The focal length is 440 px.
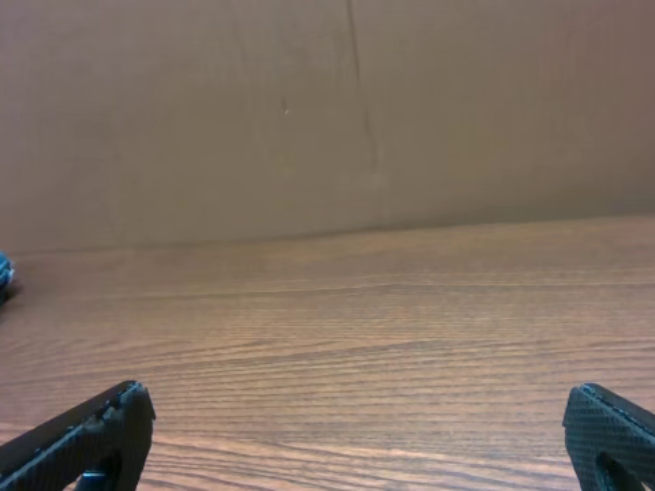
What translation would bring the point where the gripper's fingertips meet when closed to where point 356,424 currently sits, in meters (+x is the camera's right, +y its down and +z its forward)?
(0.016, 0.101, 0.240)

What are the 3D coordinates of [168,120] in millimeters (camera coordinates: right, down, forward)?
(-217, -172, 622)

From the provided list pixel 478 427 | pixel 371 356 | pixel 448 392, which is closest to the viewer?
pixel 478 427

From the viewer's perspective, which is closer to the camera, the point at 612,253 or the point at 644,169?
the point at 612,253

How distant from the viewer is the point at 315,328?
1.508ft

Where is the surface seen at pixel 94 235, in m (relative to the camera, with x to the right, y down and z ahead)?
(-0.396, -0.018, 0.782)

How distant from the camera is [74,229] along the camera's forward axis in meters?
0.786

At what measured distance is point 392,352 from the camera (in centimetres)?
40.1

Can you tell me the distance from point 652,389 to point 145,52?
25.20 inches

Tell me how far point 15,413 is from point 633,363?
21.38 inches

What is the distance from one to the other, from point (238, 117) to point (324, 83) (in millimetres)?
128

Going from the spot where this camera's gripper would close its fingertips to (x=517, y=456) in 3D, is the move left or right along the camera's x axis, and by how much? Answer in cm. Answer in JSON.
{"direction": "right", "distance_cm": 11.8}

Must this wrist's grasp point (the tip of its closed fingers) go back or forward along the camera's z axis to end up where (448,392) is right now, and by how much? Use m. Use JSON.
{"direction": "forward", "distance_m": 0.248}

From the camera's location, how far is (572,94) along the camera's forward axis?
1.653 ft

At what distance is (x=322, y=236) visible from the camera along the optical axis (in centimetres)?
67.5

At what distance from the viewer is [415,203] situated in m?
0.622

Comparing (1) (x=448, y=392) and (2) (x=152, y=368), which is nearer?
(1) (x=448, y=392)

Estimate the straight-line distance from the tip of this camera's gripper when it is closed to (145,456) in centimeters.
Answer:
4.6

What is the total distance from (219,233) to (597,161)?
55.5 cm

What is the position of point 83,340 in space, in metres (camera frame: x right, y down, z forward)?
(-0.281, 0.110, 0.531)

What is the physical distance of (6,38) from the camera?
606 mm

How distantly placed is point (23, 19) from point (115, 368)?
1.520ft

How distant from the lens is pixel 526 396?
322 millimetres

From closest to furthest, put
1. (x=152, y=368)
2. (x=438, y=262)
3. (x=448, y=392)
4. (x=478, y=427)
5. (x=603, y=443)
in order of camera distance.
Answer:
(x=603, y=443), (x=478, y=427), (x=448, y=392), (x=152, y=368), (x=438, y=262)

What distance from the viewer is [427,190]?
607 millimetres

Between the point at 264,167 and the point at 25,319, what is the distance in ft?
1.232

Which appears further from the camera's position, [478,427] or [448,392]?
[448,392]
